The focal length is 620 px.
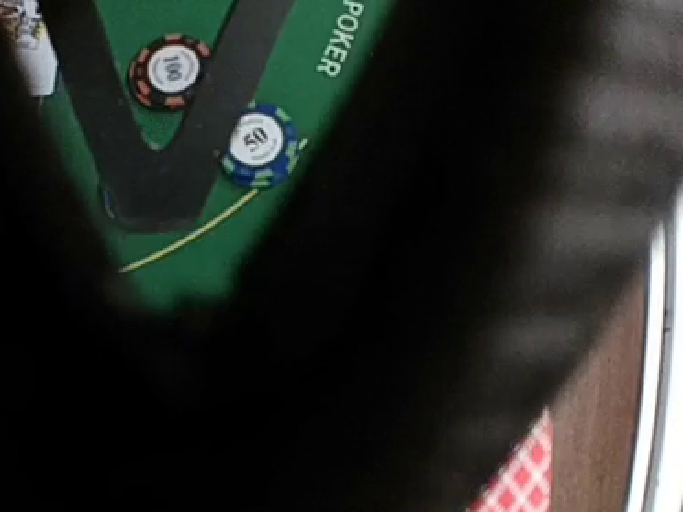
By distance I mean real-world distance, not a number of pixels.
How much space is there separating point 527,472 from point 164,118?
0.898 ft

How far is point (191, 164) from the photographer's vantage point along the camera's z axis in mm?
110

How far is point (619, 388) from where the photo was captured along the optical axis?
30.9cm

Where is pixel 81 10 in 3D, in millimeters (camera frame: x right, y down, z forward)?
(-46, -45, 98)

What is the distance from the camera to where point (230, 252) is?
29.6cm

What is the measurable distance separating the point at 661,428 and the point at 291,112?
266mm

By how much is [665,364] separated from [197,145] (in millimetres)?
303

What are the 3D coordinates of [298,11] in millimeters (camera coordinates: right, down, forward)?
(-21, -131, 314)

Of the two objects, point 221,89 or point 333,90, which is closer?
point 221,89

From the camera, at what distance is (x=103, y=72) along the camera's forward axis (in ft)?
0.33

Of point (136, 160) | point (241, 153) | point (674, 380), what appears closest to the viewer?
point (136, 160)

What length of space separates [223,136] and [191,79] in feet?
0.66

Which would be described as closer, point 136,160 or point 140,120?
point 136,160

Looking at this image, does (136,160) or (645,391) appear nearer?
(136,160)

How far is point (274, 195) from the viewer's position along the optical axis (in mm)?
300

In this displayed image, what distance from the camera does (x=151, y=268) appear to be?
0.29m

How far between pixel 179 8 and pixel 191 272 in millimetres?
144

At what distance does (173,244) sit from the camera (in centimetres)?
29.2

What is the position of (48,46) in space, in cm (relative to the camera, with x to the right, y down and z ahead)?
(-15.8, -11.7, 30.0)

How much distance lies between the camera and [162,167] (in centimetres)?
10.9

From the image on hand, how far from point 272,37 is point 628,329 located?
0.909 feet

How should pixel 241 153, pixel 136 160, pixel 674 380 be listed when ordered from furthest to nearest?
1. pixel 674 380
2. pixel 241 153
3. pixel 136 160

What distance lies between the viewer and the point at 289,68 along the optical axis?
1.015 ft
